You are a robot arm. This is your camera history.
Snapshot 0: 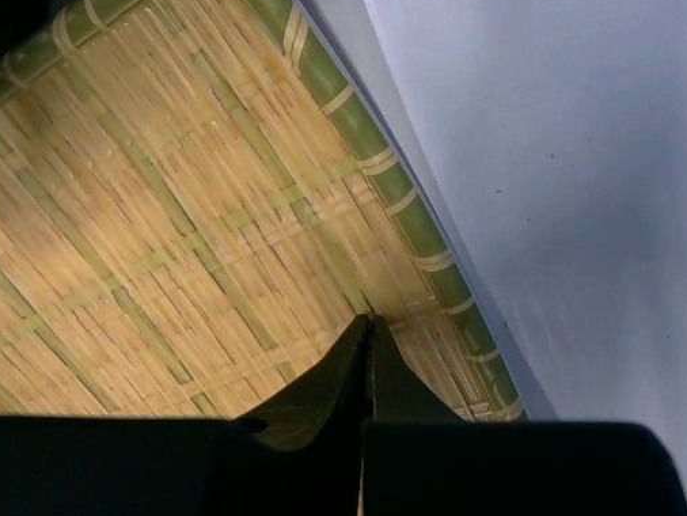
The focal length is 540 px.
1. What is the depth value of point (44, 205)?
6.1 inches from the camera.
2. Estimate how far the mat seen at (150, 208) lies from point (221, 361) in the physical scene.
About 2.0 inches apart.
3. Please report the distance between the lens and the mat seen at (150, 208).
The mat seen at (150, 208) sits about 5.8 inches away.
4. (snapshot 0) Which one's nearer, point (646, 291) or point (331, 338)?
Point (646, 291) is in front.
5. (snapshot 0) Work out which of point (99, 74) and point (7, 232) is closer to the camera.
The nearer one is point (99, 74).
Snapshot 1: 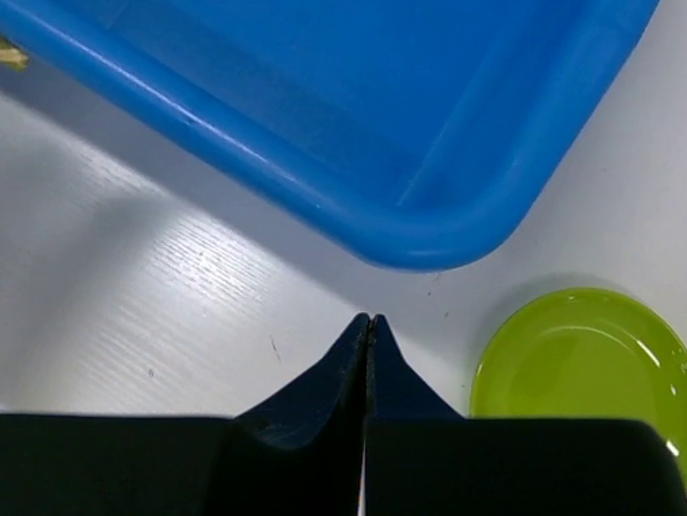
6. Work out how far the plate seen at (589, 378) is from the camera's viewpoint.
The plate seen at (589, 378) sits about 12.8 inches away.
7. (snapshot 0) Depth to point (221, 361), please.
6.5 inches or so.
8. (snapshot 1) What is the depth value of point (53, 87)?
Approximately 13.5 inches.
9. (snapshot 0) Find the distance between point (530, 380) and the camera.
Roughly 5.7 inches from the viewpoint.
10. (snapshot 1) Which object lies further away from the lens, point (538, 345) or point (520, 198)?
That would be point (538, 345).
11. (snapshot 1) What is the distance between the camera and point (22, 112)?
Around 13.4 inches.
